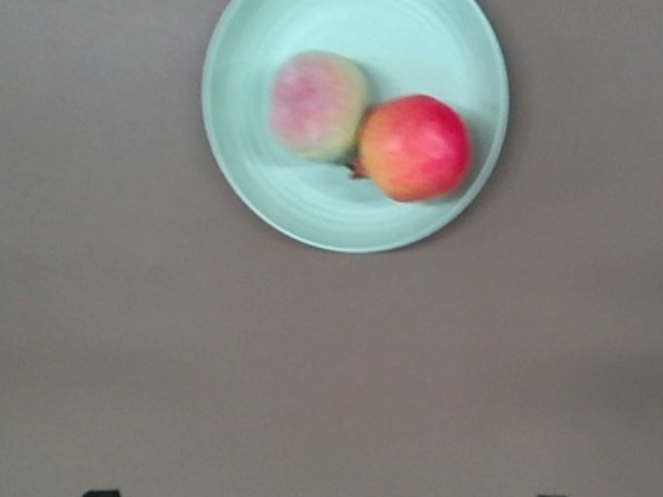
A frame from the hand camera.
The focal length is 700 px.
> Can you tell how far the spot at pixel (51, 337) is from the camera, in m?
0.637
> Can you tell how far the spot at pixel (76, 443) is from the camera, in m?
0.654
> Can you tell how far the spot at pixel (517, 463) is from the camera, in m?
0.570
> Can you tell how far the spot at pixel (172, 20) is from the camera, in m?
0.560
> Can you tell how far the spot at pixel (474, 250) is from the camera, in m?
0.545
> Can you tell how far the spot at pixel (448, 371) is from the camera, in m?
0.568
